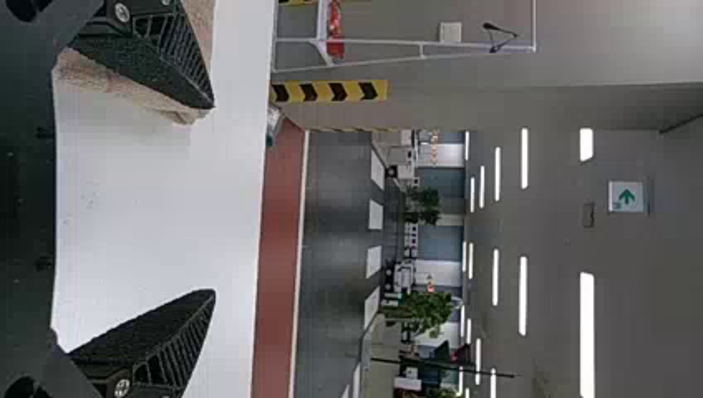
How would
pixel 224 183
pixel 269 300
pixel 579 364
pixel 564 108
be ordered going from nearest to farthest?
pixel 224 183
pixel 564 108
pixel 269 300
pixel 579 364

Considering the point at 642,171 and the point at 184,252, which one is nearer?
the point at 184,252

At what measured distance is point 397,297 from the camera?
29.353 feet

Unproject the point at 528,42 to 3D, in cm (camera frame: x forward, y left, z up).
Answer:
(199.8, -95.7, 86.9)

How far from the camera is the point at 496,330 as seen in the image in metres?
7.82

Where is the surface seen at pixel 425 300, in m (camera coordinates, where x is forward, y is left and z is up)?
(8.864, -1.685, -2.551)

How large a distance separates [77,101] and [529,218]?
6.27 meters

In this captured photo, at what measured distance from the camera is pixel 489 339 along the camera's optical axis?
27.668 ft

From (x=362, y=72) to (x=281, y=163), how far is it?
95.4 centimetres

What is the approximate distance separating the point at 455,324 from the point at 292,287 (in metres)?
8.88

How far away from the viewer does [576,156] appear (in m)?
4.01

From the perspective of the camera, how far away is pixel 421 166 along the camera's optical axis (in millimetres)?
10849

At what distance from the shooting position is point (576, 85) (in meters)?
1.93

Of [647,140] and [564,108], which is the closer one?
[564,108]

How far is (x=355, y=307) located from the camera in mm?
5623

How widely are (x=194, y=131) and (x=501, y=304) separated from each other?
26.611ft

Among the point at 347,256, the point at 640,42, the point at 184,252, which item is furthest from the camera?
the point at 347,256

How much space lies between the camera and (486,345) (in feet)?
29.02

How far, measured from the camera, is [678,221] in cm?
233.9

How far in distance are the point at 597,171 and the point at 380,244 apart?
16.912ft

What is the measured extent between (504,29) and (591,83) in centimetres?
55.2

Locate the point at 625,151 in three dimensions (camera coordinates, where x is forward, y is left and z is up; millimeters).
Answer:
(2978, -2246, 383)

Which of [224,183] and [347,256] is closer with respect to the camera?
[224,183]
